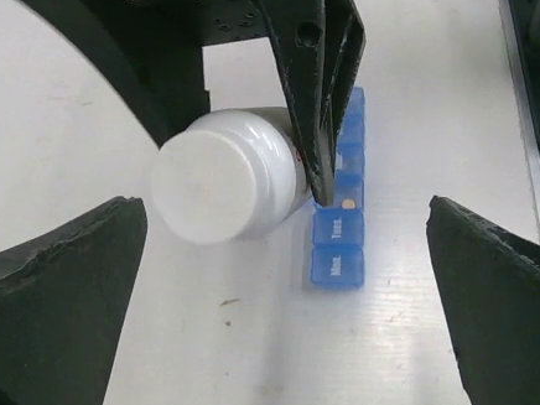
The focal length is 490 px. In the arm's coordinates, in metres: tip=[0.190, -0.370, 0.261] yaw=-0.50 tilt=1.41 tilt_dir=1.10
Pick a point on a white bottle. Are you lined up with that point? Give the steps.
White bottle: at (228, 180)
Going straight down, the gripper lands at: (353, 339)
Gap right in the picture: about -0.017 m
Gap up in the picture: about 0.011 m
Picture right, in the arm's axes = (cos(yaw), sin(yaw)) = (cos(-0.50), sin(-0.50)) = (0.878, -0.479)
Picture up, in the arm's axes = (-sin(yaw), cos(yaw)) = (0.479, 0.878)
Move = gap right * picture right + gap up * picture up = -0.017 * (0.878, -0.479) + 0.011 * (0.479, 0.878) = (-0.010, 0.018) m
Goal = tip + move = (0.190, -0.370) + (-0.010, 0.018) = (0.180, -0.352) m
Distance to move = sqrt((-0.010)^2 + 0.018^2) = 0.021 m
Lined up (within 0.02 m)? 0.021 >= 0.02, so no
